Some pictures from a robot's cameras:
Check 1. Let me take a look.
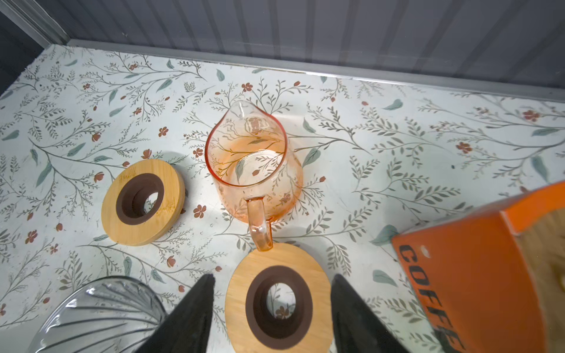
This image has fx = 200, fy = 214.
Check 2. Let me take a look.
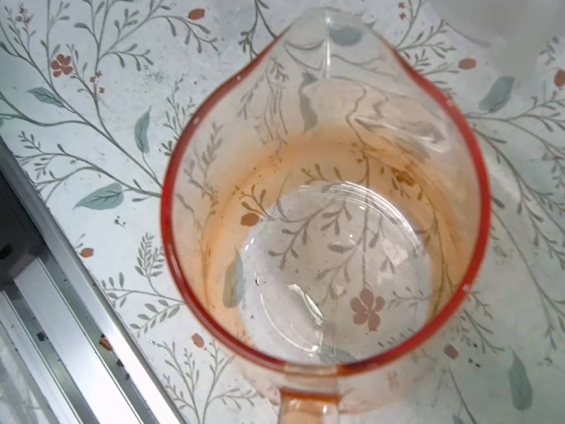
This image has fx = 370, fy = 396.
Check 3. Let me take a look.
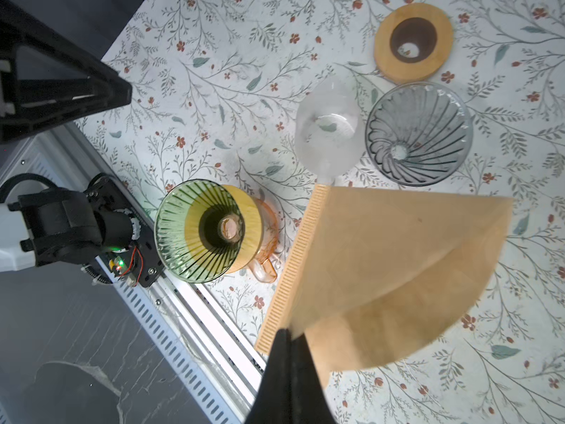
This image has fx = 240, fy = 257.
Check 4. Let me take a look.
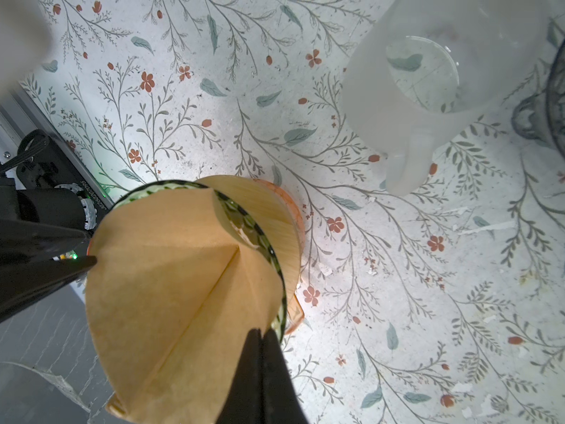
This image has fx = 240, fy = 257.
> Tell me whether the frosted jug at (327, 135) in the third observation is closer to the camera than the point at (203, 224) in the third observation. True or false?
false
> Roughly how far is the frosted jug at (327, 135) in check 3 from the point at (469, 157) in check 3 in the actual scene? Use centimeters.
19.7 centimeters
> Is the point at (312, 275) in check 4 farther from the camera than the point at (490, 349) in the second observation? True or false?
true
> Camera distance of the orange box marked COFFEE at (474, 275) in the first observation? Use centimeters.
12.4 centimeters
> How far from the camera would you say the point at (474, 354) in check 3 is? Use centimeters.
30.4 centimeters
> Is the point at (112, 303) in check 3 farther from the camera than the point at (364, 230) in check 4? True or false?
true
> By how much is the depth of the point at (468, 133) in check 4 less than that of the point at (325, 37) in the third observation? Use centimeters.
15.5 centimeters
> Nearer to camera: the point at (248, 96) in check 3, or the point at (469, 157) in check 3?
the point at (469, 157) in check 3
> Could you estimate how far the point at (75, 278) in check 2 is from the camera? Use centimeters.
23.6 centimeters
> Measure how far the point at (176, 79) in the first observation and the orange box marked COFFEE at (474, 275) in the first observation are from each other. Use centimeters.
42.6 centimeters
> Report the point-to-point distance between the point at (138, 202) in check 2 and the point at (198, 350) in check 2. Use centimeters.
9.2 centimeters
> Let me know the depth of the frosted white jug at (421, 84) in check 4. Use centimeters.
21.1 centimeters
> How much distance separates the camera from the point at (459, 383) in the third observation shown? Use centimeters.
30.7 centimeters
